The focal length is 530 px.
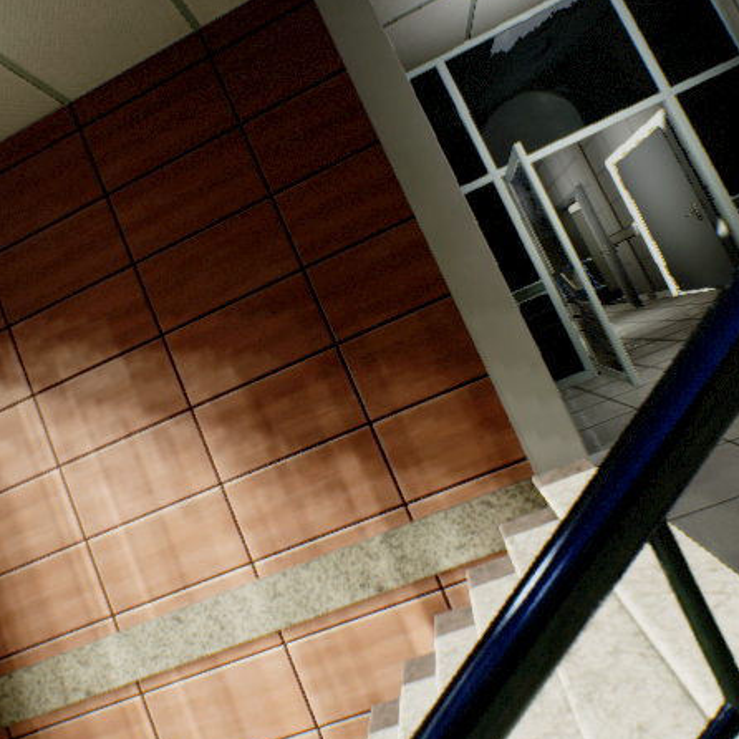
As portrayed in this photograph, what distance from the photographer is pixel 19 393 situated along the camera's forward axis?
3.38 metres

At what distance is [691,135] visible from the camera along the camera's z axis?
4.72 metres

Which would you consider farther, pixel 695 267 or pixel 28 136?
pixel 695 267

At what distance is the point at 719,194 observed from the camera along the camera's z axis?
187 inches

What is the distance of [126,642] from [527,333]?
121 inches

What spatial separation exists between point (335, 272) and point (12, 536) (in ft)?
9.08

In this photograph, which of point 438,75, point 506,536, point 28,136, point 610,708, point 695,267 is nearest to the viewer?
point 610,708

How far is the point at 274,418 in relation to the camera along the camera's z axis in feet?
10.6

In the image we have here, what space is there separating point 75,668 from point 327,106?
3865mm

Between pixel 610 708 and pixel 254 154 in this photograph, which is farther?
pixel 254 154

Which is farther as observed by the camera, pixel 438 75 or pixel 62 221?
pixel 438 75

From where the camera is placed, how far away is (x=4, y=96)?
2869mm

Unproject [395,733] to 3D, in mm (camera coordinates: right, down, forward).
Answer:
(110, 1860, 3005)

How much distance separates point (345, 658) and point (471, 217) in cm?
265

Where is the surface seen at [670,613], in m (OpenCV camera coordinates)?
(0.80, 0.65, 1.62)

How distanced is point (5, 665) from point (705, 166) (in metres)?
6.59

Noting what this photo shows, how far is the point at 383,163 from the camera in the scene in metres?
3.06

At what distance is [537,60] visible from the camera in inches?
189

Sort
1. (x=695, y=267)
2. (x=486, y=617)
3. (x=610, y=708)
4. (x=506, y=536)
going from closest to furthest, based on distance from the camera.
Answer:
(x=610, y=708), (x=486, y=617), (x=506, y=536), (x=695, y=267)

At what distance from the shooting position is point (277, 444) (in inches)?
128

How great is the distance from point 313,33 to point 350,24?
0.23 meters

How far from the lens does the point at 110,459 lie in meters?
3.35

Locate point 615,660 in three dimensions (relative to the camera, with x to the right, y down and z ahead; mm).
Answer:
(732, 866, 1803)
